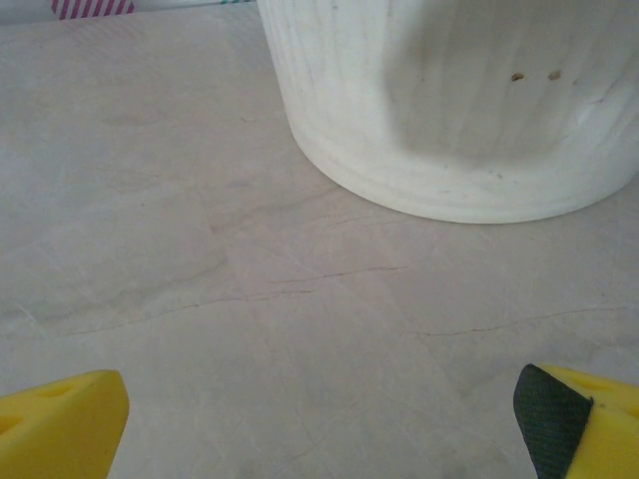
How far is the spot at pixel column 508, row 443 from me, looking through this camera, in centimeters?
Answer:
It's 13.1cm away.
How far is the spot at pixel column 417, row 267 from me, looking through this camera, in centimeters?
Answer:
It's 17.7cm away.
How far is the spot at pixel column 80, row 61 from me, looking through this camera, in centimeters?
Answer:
It's 33.7cm away.
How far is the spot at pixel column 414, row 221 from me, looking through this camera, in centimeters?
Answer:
It's 19.4cm away.
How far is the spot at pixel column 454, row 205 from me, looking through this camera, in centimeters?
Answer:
It's 18.1cm away.
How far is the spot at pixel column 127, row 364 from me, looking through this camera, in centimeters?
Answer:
It's 16.3cm away.
